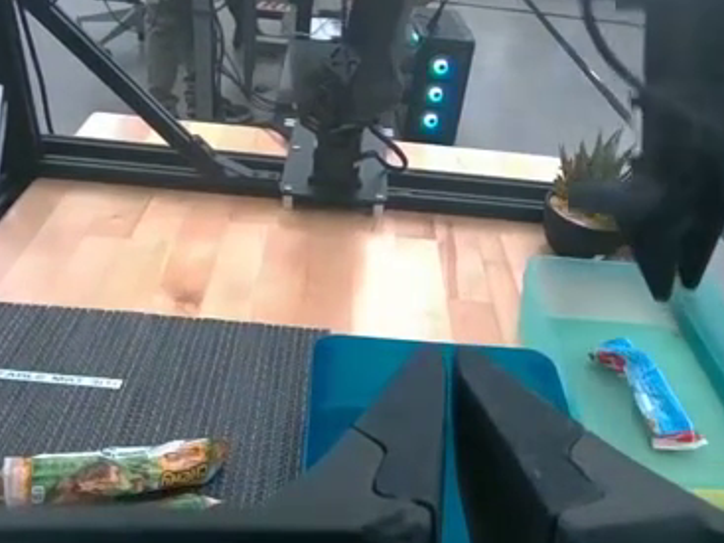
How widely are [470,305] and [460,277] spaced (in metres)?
0.04

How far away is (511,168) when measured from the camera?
87.3 cm

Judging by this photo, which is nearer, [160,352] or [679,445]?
[679,445]

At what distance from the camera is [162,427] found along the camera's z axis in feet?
1.59

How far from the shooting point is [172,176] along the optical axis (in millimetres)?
756

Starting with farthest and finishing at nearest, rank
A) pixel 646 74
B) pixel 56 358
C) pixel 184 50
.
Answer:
pixel 184 50
pixel 56 358
pixel 646 74

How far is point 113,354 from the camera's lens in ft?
1.77

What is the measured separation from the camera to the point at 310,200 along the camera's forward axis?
0.75m

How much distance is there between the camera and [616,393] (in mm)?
557

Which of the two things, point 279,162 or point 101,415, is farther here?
point 279,162

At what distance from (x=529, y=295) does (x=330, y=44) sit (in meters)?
0.34

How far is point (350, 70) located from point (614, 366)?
39.5cm

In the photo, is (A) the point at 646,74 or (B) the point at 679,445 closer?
(A) the point at 646,74

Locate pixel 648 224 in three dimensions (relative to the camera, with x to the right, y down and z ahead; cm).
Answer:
(19.9, -3.3, 44.0)

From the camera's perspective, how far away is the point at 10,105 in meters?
0.70

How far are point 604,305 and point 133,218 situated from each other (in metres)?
0.50

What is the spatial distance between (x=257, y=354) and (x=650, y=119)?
1.177 feet

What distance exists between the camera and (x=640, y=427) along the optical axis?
52.8cm

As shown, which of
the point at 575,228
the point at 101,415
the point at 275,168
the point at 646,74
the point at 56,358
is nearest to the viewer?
the point at 646,74

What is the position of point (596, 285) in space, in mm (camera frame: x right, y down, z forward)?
(227, 13, 613)

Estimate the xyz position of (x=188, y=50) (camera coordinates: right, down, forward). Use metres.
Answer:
(-0.597, -0.761, 2.224)

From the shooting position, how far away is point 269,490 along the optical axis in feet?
1.47

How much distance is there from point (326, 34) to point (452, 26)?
229.5 cm
